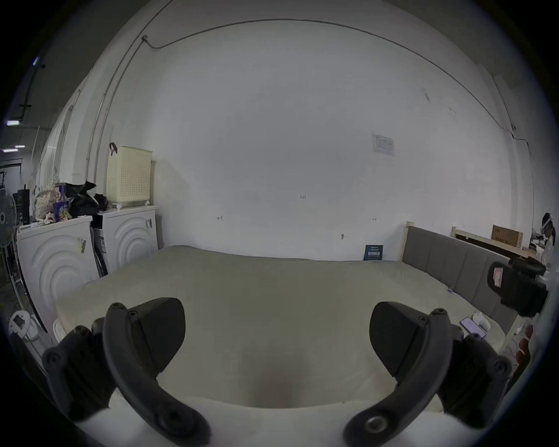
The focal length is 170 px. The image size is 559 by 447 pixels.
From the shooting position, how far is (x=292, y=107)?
1098mm

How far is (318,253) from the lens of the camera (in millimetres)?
1255

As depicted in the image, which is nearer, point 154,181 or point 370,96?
point 370,96

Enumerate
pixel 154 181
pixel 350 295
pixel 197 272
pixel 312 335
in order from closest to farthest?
pixel 312 335, pixel 350 295, pixel 197 272, pixel 154 181

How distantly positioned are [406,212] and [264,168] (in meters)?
1.251

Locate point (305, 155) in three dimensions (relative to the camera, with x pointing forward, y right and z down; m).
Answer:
(1.157, 0.190, -0.513)

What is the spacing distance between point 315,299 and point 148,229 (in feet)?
4.335

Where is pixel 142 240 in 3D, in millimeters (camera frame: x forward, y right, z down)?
(992, -1071, 128)

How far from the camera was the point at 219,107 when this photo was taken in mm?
1114

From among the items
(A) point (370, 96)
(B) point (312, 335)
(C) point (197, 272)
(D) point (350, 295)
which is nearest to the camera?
(B) point (312, 335)

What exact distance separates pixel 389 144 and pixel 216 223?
1592 mm

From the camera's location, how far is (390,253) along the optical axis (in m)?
1.228

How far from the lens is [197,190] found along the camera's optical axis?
123.6 cm

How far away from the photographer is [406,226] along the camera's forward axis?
1.155 metres

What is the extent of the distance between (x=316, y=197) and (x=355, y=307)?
32.05 inches

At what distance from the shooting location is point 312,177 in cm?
117.9

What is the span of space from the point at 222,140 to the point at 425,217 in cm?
190.5

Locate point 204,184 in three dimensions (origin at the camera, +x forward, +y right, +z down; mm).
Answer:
(1226, -612, -318)

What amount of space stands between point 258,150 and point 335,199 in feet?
2.262

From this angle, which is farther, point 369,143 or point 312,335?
point 369,143

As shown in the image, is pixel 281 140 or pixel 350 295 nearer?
pixel 350 295

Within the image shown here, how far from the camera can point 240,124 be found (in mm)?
1137

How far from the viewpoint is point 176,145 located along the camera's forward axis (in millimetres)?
1183
